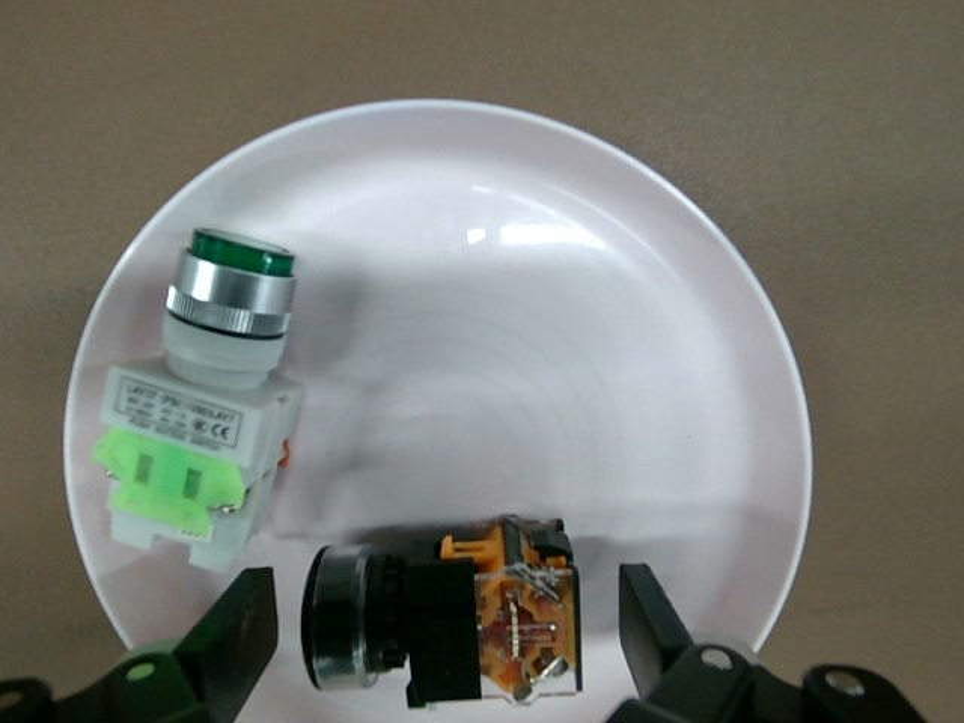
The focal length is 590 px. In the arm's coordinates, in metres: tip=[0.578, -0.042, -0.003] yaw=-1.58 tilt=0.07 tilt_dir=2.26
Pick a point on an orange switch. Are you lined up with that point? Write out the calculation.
Orange switch: pixel (445, 619)
Where the gripper would land: (446, 576)
Gap right in the picture ≈ 0.002 m
Gap up in the picture ≈ 0.002 m
Picture right, in the arm's axes = (cos(yaw), sin(yaw)) = (cos(-1.58), sin(-1.58)) = (-0.009, -1.000)
Picture up, in the arm's axes = (-sin(yaw), cos(yaw)) = (1.000, -0.009)
Move = gap right × picture right + gap up × picture up = 0.002 × (-0.009, -1.000) + 0.002 × (1.000, -0.009) = (0.002, -0.002) m
New position = tip + move = (0.578, -0.042) + (0.002, -0.002) = (0.580, -0.044) m
Distance to move = √(0.002² + (-0.002)²) = 0.003 m
Lined up (within 0.02 m)? 0.003 < 0.02, so yes
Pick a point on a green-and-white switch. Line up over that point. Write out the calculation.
Green-and-white switch: pixel (204, 407)
Where the gripper would land: (446, 576)
Gap right in the picture ≈ -0.051 m
Gap up in the picture ≈ 0.056 m
Picture right, in the arm's axes = (cos(yaw), sin(yaw)) = (cos(-1.58), sin(-1.58)) = (-0.009, -1.000)
Picture up, in the arm's axes = (-sin(yaw), cos(yaw)) = (1.000, -0.009)
Move = gap right × picture right + gap up × picture up = -0.051 × (-0.009, -1.000) + 0.056 × (1.000, -0.009) = (0.056, 0.050) m
New position = tip + move = (0.578, -0.042) + (0.056, 0.050) = (0.634, 0.008) m
Distance to move = √(0.056² + 0.050²) = 0.075 m
Lined up to begin with (within 0.02 m)? 0.075 ≥ 0.02, so no
